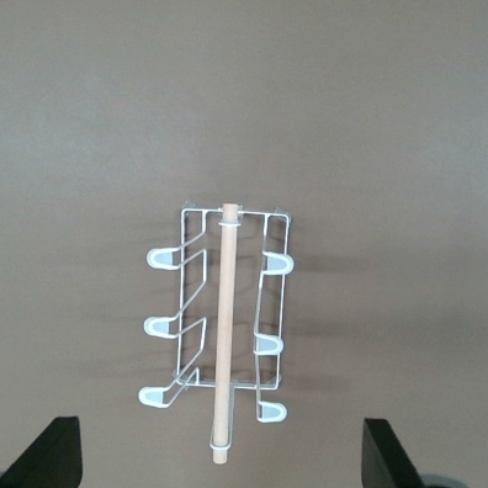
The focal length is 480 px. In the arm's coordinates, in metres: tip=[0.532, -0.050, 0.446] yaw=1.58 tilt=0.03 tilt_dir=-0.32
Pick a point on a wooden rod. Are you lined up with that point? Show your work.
Wooden rod: pixel (229, 224)
Spot straight below the gripper: (247, 275)
Offset right in the picture ~ -0.010 m
Offset up in the picture ~ 0.069 m
Picture right, in the arm's axes = (cos(yaw), sin(yaw)) = (cos(1.58), sin(1.58)) = (-0.009, 1.000)
Picture up, in the arm's axes = (-sin(yaw), cos(yaw)) = (-1.000, -0.009)
Move = offset right * picture right + offset up * picture up = -0.010 * (-0.009, 1.000) + 0.069 * (-1.000, -0.009) = (-0.069, -0.011) m
Target = tip + move = (0.532, -0.050) + (-0.069, -0.011) = (0.463, -0.061) m
Length of the move = sqrt((-0.069)**2 + (-0.011)**2) = 0.070 m
Lined up (within 0.02 m)? 0.070 >= 0.02, so no
